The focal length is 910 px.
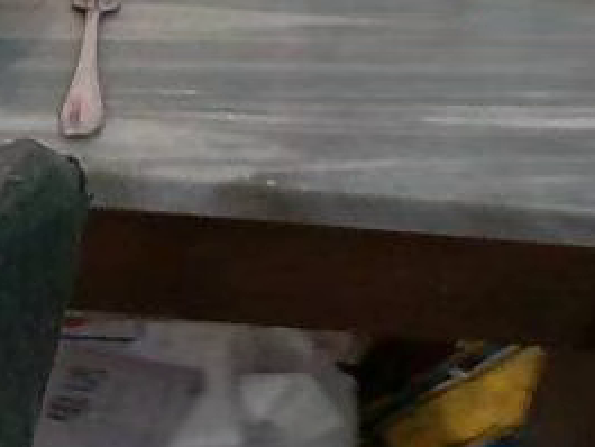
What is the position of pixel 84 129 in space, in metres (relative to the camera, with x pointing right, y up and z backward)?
(-0.076, 0.034, -0.322)

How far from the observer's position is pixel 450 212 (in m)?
0.319

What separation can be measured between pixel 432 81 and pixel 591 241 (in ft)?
0.355

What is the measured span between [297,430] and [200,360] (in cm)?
11.6

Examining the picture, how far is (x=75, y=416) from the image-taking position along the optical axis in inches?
31.69

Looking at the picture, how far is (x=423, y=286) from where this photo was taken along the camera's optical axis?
0.370 m

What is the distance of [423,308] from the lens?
38.1 centimetres

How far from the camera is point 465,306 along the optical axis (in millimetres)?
382

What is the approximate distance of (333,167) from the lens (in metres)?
0.325

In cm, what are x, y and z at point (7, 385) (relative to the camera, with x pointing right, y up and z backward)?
(-2.5, -1.4, -8.1)

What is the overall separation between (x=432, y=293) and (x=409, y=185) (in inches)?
2.73

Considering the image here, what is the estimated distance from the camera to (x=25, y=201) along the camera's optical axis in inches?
3.37

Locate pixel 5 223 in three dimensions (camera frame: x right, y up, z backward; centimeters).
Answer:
(-2.6, 0.0, -8.1)

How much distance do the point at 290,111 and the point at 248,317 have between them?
0.298ft

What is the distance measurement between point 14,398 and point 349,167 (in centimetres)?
25.0

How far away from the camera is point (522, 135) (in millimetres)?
363

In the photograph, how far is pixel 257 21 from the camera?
42.9 cm
